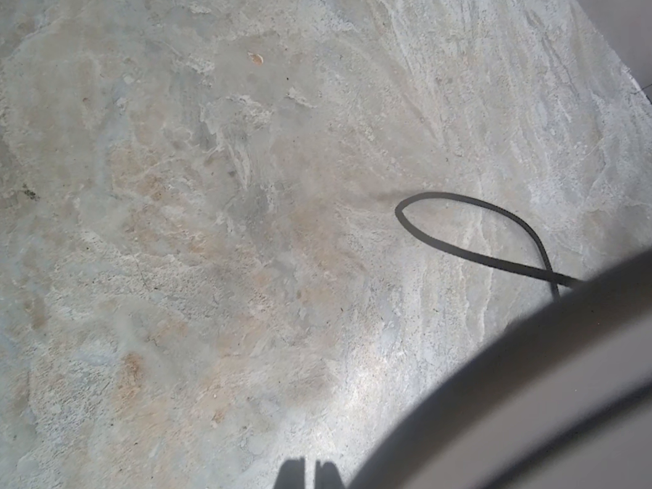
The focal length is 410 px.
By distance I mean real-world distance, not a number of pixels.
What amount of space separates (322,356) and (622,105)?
0.431 m

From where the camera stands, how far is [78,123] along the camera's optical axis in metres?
0.256

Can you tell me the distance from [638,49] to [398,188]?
0.409m

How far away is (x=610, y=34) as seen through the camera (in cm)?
53.0

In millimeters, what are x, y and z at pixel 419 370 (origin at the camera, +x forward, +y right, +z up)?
(331, 71, -93)

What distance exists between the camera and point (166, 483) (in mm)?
251

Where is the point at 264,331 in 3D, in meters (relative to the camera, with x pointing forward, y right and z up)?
(0.287, -0.045, -0.057)

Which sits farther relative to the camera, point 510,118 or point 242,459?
point 510,118

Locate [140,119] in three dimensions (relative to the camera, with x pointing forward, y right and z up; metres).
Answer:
(0.271, -0.126, 0.078)

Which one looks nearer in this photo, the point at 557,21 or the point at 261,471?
the point at 261,471

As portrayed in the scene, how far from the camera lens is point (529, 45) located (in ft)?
1.404

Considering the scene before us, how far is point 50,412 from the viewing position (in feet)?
0.761

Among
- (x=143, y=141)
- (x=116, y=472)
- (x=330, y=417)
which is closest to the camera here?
(x=116, y=472)

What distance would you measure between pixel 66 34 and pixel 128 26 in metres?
0.039

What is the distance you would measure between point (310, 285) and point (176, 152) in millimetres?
129

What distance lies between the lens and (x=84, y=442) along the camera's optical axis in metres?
0.237

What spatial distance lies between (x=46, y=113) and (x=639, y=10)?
617 millimetres

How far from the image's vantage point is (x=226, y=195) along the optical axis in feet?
0.944

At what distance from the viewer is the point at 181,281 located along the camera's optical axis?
269 mm

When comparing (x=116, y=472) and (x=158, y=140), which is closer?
(x=116, y=472)

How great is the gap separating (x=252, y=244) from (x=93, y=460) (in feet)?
0.507

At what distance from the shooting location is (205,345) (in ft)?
0.886

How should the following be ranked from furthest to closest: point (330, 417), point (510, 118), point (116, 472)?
point (510, 118), point (330, 417), point (116, 472)
